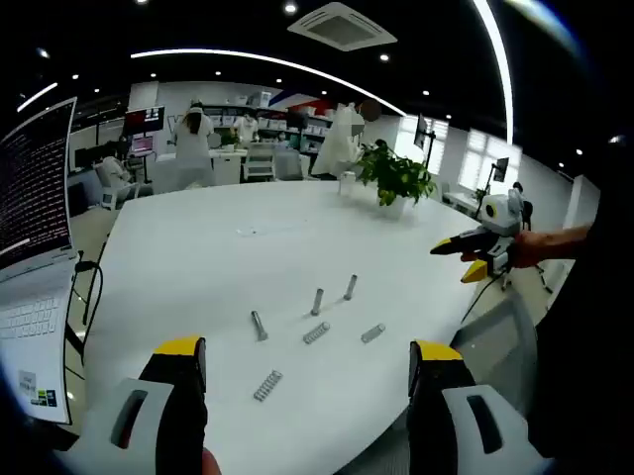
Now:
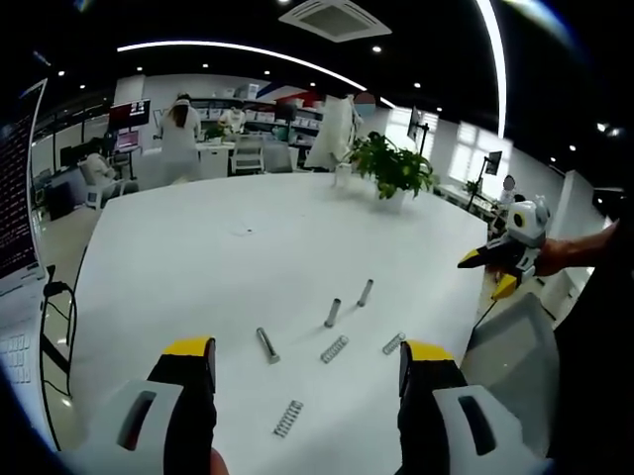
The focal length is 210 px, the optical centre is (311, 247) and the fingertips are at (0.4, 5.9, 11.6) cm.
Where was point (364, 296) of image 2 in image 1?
[349, 290]
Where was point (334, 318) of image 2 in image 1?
[318, 306]
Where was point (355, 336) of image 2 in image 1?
[337, 324]
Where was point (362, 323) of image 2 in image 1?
[345, 313]
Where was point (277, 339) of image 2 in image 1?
[267, 322]
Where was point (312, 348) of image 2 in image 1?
[296, 331]
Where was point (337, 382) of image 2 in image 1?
[316, 361]
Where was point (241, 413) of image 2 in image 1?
[228, 378]
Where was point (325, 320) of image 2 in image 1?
[311, 308]
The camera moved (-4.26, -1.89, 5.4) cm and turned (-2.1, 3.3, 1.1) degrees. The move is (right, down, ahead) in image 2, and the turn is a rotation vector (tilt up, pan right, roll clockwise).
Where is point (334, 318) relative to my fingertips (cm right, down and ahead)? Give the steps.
Same point in image 1: (318, 306)
Lens distortion: small
Corrected for the turn = (318, 306) rotated by (2.1, -3.3, -1.1) degrees = (307, 298)
Shift in x = 307 - 334 = -27 px
Pixels from centre = 307 - 311 = -4 px
Depth = (focal length * move right - pixels from centre * move ahead) / shift = (210 * (-4.26) - (-4) * 5.4) / (-27) = (-894.6 - (-21.6)) / (-27) = -873 / (-27) = 32.3 cm
Right of the camera ~ 3.6 cm
Down from the camera ~ 11.5 cm
Offset = (right, down, depth) - fingertips = (3.6, 11.5, 32.3) - (0.4, 5.9, 11.6) = (3.2, 5.6, 20.7) cm
Is that point where the fingertips would close? no
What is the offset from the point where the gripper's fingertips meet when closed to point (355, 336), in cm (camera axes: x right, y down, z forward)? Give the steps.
Same point in image 1: (337, 324)
Lens distortion: too large to triangulate
Depth ~ 31.1 cm
Right of the camera ~ 7.0 cm
Down from the camera ~ 14.5 cm
Offset = (right, down, depth) - fingertips = (7.0, 14.5, 31.1) - (0.4, 5.9, 11.6) = (6.6, 8.6, 19.5) cm
Is that point where the fingertips would close? no
